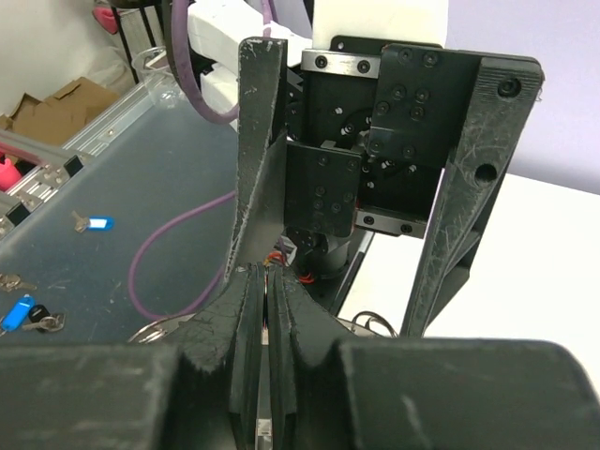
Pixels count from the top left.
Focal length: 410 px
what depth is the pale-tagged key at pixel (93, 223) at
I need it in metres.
0.599 m
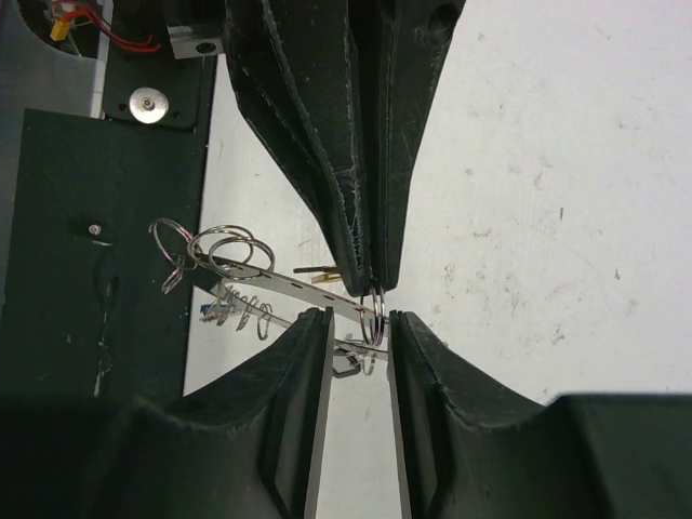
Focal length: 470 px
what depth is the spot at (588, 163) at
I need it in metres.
0.480 m
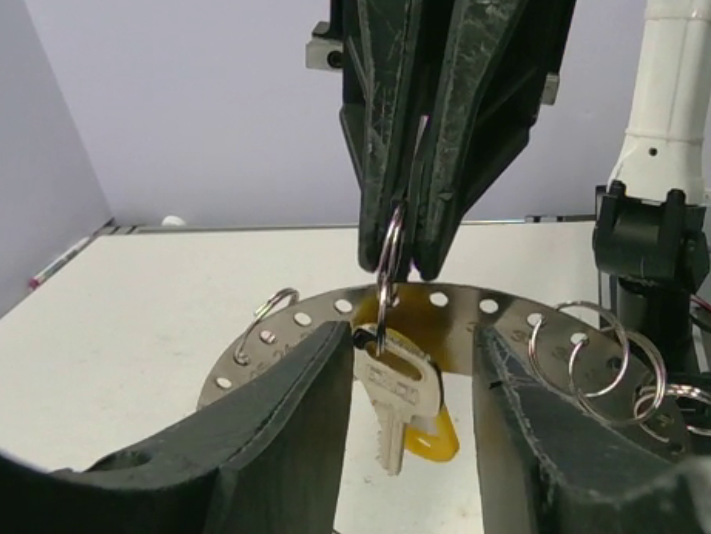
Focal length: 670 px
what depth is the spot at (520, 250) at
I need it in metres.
0.763 m
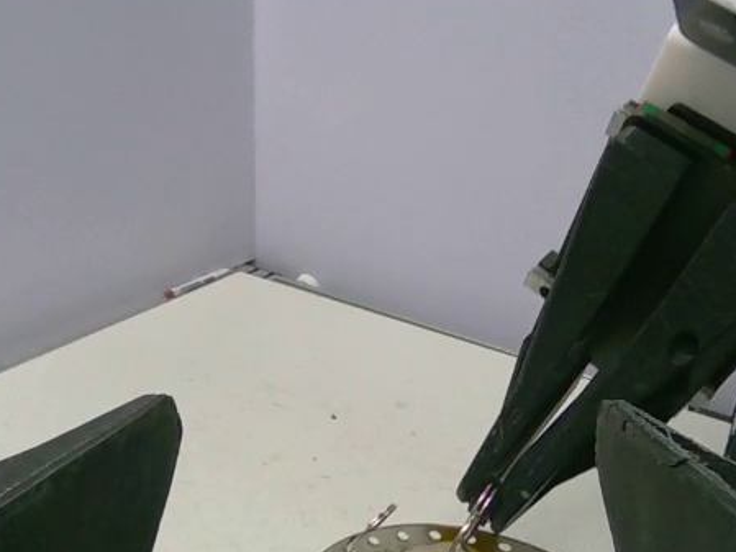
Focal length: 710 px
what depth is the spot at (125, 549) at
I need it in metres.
0.122 m
